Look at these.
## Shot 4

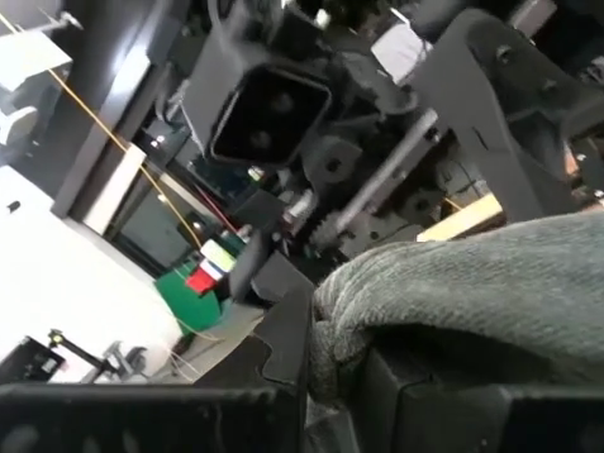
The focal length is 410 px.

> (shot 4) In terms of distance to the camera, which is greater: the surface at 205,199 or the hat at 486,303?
surface at 205,199
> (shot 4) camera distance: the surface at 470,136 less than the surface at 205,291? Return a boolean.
true
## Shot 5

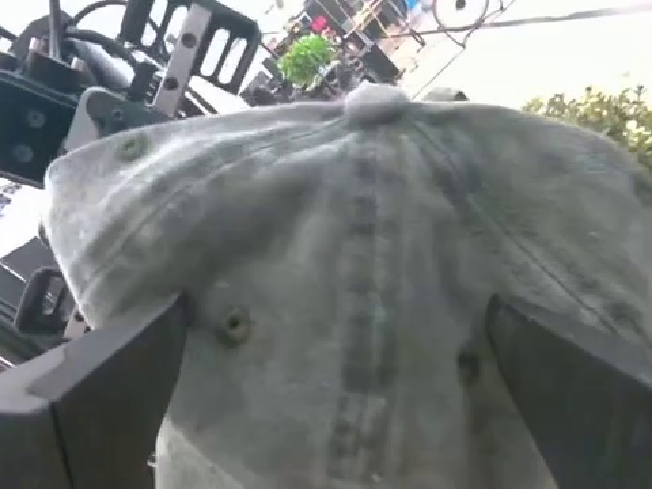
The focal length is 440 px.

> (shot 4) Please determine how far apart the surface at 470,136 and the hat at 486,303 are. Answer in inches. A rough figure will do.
3
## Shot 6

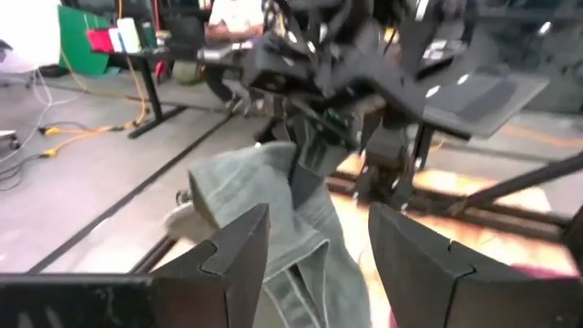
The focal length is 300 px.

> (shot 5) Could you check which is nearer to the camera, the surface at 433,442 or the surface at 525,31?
surface at 433,442
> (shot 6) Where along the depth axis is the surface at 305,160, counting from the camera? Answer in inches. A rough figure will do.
10
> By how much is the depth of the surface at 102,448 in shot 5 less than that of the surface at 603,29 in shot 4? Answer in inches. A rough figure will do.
3
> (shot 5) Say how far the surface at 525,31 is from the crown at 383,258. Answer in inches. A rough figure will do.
160
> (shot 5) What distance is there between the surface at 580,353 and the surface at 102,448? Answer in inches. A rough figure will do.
3
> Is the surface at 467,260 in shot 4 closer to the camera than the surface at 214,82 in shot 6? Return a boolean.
true
